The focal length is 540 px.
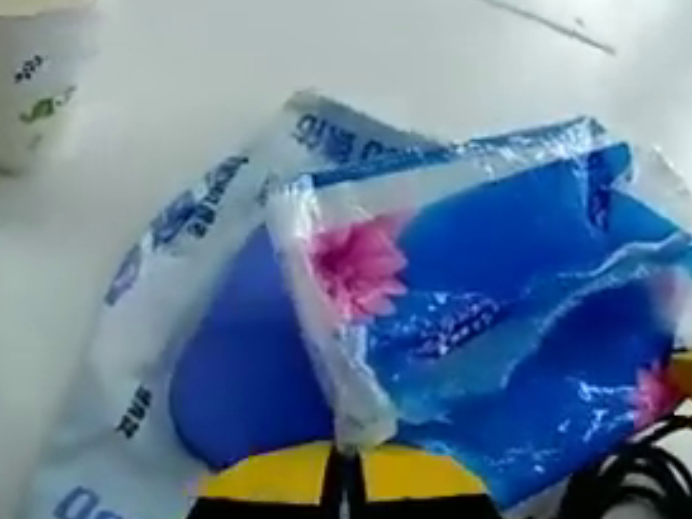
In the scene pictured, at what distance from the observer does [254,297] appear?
18.4 cm

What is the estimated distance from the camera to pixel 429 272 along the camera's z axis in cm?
14.2

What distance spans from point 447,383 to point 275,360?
67mm

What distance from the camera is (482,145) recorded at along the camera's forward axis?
0.515ft

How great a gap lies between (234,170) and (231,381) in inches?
3.50

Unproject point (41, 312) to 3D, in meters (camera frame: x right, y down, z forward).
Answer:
(-0.104, 0.020, 0.163)

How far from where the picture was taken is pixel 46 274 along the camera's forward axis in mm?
170

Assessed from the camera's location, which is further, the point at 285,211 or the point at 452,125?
the point at 452,125

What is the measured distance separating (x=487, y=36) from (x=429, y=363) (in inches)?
12.95

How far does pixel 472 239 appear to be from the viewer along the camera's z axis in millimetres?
147

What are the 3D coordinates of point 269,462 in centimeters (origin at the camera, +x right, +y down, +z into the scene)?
(-1.5, 4.0, 9.9)

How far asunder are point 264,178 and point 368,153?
47mm

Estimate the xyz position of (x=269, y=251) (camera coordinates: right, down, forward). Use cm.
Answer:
(-2.8, -0.3, 19.7)

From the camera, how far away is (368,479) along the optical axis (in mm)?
93

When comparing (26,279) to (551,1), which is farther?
(551,1)

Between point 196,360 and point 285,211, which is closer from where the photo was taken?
point 285,211

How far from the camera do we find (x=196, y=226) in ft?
0.636

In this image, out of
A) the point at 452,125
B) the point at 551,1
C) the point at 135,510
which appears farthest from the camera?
the point at 551,1

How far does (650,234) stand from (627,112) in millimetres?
296

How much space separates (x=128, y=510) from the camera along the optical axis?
0.129m

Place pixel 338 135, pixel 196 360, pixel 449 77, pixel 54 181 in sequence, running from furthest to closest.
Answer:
pixel 449 77, pixel 338 135, pixel 54 181, pixel 196 360

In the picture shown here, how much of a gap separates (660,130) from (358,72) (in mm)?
290

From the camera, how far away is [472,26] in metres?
0.380
